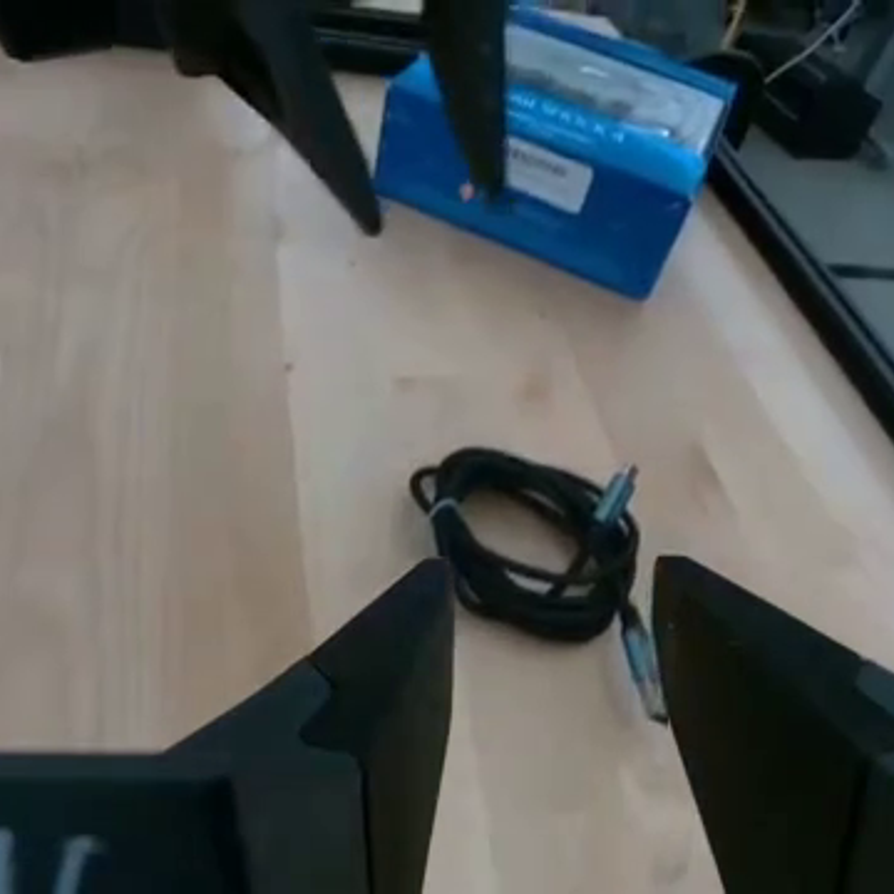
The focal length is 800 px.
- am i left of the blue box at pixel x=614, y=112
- Yes
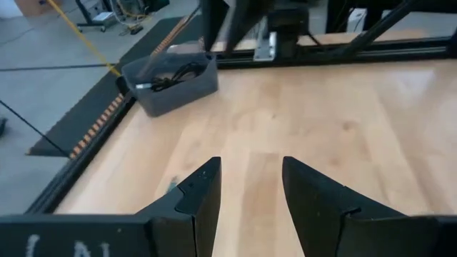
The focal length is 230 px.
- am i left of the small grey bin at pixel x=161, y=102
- No
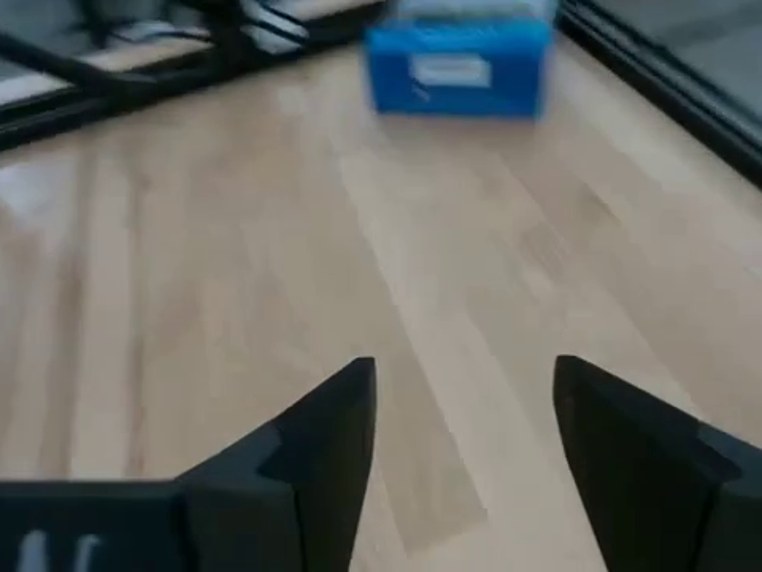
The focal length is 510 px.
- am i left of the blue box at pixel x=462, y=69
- Yes
